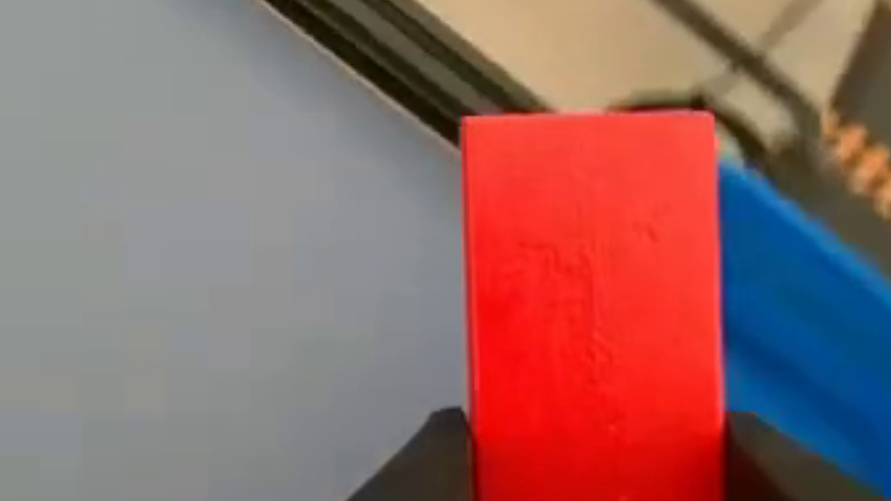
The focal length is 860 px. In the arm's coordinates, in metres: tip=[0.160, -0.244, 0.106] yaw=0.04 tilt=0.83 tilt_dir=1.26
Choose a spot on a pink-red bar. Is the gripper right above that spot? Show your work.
Pink-red bar: at (589, 296)
Going straight down, the gripper lands at: (589, 443)
Gap right in the picture: about -0.009 m
Gap up in the picture: about 0.012 m
Picture right, in the arm's axes = (cos(yaw), sin(yaw)) = (cos(0.04), sin(0.04)) = (0.999, 0.040)
Picture up, in the arm's axes = (-sin(yaw), cos(yaw)) = (-0.040, 0.999)
Move = gap right * picture right + gap up * picture up = -0.009 * (0.999, 0.040) + 0.012 * (-0.040, 0.999) = (-0.009, 0.012) m
New position = tip + move = (0.160, -0.244) + (-0.009, 0.012) = (0.151, -0.232) m
Length of the move = sqrt((-0.009)^2 + 0.012^2) = 0.015 m
Lined up (within 0.02 m)? 0.015 < 0.02, so yes
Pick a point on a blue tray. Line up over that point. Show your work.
Blue tray: at (860, 402)
Going straight down, the gripper lands at: (589, 443)
Gap right in the picture: about 0.125 m
Gap up in the picture: about 0.041 m
Picture right, in the arm's axes = (cos(yaw), sin(yaw)) = (cos(0.04), sin(0.04)) = (0.999, 0.040)
Picture up, in the arm's axes = (-sin(yaw), cos(yaw)) = (-0.040, 0.999)
Move = gap right * picture right + gap up * picture up = 0.125 * (0.999, 0.040) + 0.041 * (-0.040, 0.999) = (0.123, 0.046) m
New position = tip + move = (0.160, -0.244) + (0.123, 0.046) = (0.283, -0.198) m
Length of the move = sqrt(0.123^2 + 0.046^2) = 0.131 m
Lined up already (within 0.02 m)? 0.131 >= 0.02, so no
